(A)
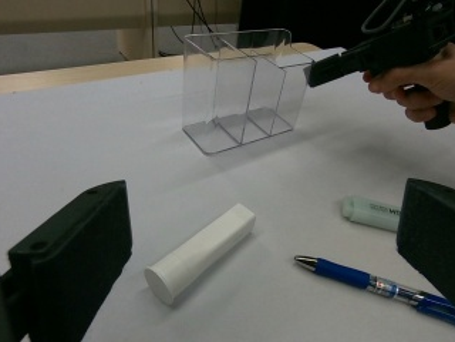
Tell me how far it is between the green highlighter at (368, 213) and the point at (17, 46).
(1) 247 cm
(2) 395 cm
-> (1) 247 cm
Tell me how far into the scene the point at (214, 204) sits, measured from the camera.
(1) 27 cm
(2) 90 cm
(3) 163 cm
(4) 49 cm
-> (1) 27 cm
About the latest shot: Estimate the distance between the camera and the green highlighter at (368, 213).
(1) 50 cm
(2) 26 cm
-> (2) 26 cm
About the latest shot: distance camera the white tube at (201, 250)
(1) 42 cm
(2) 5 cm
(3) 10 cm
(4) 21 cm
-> (4) 21 cm
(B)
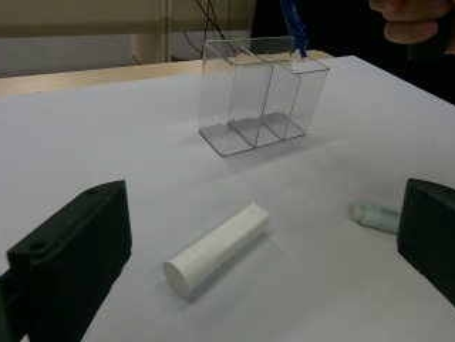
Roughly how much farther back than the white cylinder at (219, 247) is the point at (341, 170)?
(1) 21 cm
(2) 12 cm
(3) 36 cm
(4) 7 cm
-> (2) 12 cm
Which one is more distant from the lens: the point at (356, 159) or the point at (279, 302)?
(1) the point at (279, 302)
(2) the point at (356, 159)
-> (2) the point at (356, 159)
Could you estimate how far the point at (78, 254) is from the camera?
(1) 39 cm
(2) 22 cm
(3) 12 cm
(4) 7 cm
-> (4) 7 cm
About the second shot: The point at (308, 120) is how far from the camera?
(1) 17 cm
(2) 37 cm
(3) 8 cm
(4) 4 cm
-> (2) 37 cm
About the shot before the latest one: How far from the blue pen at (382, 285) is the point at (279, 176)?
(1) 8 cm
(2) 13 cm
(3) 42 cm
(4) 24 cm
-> (2) 13 cm
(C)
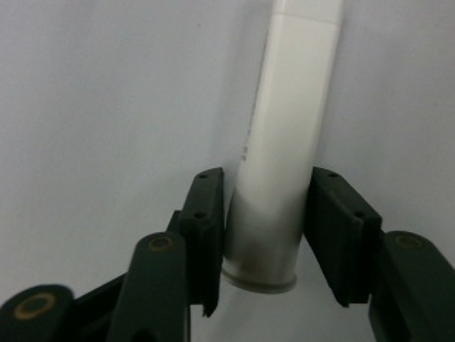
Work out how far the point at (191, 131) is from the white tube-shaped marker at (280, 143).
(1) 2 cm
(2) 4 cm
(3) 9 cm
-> (2) 4 cm
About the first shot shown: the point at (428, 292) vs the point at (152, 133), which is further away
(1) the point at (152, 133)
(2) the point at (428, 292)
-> (1) the point at (152, 133)
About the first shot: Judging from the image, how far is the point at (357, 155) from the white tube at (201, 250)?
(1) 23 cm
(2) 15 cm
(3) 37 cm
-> (1) 23 cm
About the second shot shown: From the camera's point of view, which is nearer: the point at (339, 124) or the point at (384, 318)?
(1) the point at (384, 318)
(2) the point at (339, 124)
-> (1) the point at (384, 318)
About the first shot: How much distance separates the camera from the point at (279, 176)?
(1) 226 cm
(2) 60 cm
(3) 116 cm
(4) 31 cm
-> (4) 31 cm
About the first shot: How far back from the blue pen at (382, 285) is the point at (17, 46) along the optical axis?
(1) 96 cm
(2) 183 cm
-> (2) 183 cm
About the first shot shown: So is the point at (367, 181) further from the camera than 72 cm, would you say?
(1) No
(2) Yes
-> (1) No
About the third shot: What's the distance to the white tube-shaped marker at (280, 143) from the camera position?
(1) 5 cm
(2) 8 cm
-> (2) 8 cm
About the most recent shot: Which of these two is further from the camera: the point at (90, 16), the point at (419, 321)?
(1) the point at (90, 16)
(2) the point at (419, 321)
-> (1) the point at (90, 16)
